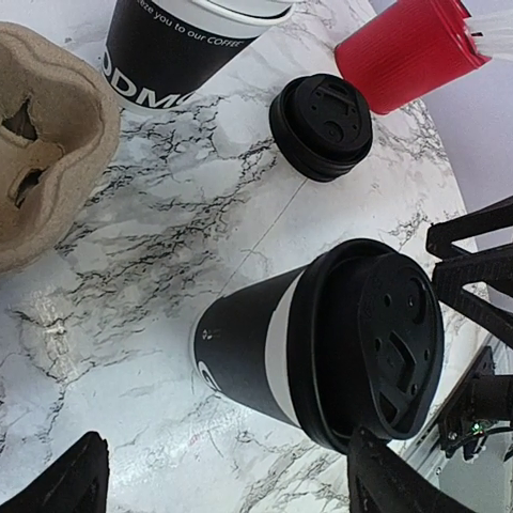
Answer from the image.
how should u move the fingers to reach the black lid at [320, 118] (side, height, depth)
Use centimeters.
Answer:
7.3 to the right, 8.2 up, 21.9 forward
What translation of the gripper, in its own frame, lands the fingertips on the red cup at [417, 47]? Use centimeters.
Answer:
19.0 to the right, 16.6 up, 28.0 forward
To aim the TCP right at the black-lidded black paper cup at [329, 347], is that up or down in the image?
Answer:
up
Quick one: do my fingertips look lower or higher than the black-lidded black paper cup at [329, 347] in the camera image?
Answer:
lower
